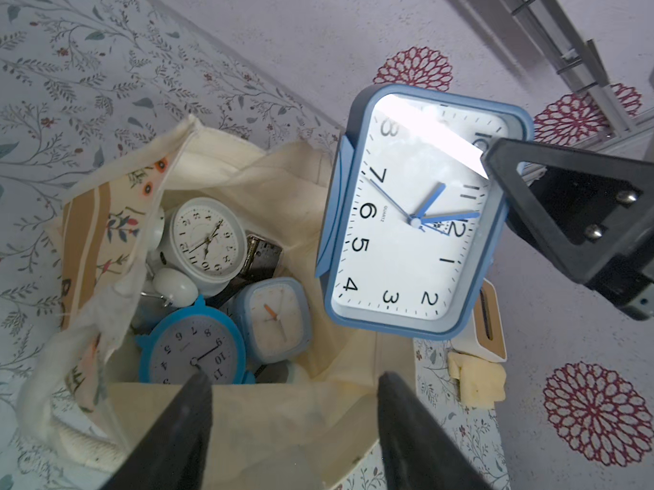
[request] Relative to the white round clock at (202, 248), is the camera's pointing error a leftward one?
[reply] no
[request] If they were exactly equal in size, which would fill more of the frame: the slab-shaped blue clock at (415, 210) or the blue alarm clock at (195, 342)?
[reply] the slab-shaped blue clock
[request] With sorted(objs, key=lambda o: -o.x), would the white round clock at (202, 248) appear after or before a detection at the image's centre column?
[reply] after
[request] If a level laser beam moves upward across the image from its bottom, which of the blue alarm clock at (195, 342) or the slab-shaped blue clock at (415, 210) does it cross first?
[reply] the blue alarm clock
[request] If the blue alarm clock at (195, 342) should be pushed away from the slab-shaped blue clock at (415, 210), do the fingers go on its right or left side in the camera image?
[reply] right
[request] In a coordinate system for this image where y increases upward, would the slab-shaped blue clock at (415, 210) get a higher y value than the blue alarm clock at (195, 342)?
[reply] yes
